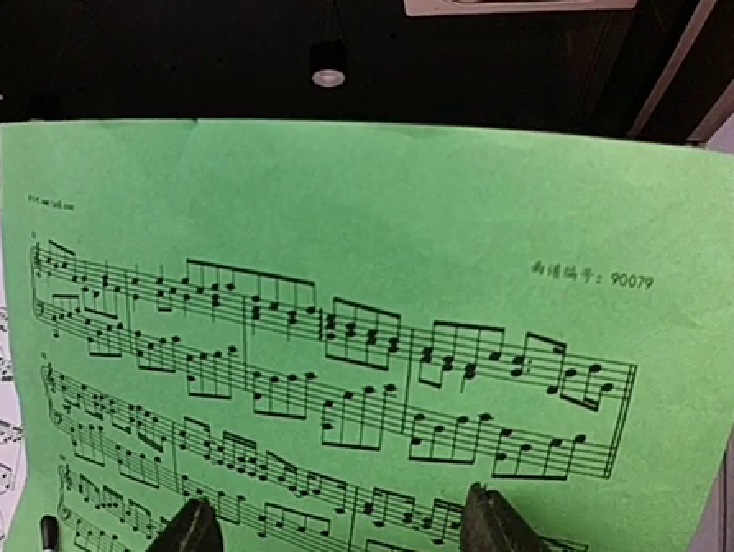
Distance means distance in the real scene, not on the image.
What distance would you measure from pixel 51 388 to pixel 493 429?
0.140m

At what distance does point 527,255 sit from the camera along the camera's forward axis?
0.094 metres

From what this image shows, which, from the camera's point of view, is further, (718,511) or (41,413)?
(718,511)

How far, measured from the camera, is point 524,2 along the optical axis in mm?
1919

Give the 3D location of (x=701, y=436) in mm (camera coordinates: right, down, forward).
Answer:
(60, 30, 87)

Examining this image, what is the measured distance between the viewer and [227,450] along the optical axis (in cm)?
12.8

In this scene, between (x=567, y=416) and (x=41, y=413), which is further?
(x=41, y=413)

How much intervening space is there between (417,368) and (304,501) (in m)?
0.043

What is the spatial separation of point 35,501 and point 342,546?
14.0 centimetres

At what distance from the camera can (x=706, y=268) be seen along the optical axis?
3.26 inches

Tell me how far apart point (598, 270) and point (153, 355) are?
105 millimetres

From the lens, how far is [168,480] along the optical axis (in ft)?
0.467

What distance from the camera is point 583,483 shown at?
94mm

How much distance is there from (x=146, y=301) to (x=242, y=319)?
0.097ft

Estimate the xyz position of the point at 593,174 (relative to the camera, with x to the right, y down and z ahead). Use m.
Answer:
(0.038, -0.016, 0.088)

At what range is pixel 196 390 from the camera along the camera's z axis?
0.129 metres

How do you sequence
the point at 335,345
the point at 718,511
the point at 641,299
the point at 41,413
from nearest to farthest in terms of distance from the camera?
1. the point at 641,299
2. the point at 335,345
3. the point at 41,413
4. the point at 718,511

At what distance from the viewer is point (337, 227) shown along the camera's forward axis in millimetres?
107

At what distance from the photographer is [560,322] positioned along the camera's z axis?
93 mm

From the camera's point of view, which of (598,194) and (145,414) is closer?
(598,194)

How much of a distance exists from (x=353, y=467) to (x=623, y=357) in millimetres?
57

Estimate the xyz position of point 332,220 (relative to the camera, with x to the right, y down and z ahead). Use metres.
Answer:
(-0.007, -0.011, 0.107)

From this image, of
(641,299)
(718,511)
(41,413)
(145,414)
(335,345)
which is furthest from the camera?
(718,511)
